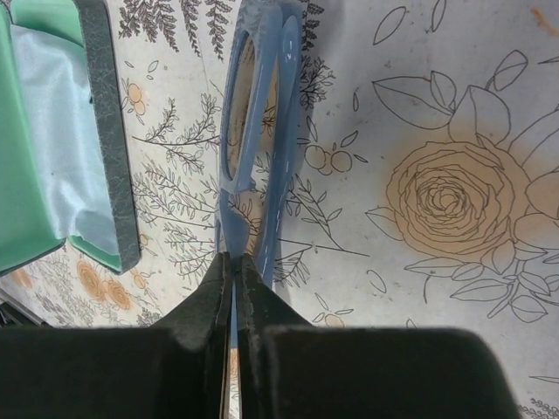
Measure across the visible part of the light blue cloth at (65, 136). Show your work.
Actual span ≈ 13.1 cm
Opposite edges: (45, 33), (86, 241)
Span in pixels = √((86 − 45)² + (241 − 33)²) = 212 px
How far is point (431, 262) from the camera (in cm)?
13.2
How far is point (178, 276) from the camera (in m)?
0.235
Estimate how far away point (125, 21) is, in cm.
17.9
